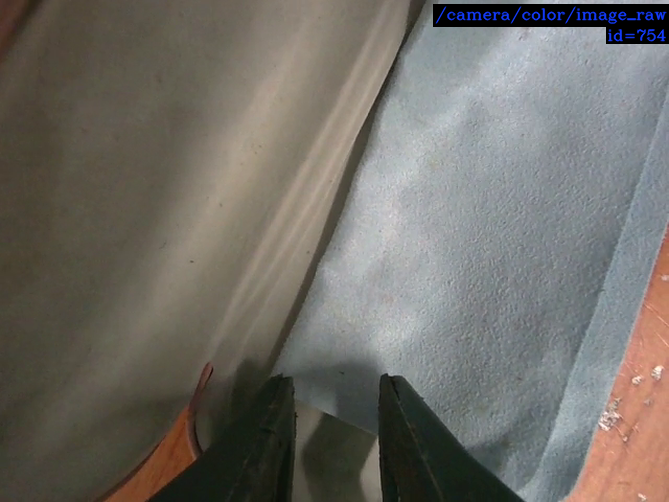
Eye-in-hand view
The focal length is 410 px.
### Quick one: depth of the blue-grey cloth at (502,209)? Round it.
4in

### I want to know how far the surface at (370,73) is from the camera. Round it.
4in

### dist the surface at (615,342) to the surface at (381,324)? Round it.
2in

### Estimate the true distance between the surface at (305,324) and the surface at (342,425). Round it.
1in

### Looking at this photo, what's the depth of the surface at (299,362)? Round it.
4in

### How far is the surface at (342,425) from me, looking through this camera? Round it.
4in

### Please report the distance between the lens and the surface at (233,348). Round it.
4in

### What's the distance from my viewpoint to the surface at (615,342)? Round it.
3in

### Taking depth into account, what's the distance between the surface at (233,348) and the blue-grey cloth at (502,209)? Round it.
3in

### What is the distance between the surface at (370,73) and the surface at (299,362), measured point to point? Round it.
3in

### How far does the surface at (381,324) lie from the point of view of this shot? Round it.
4in

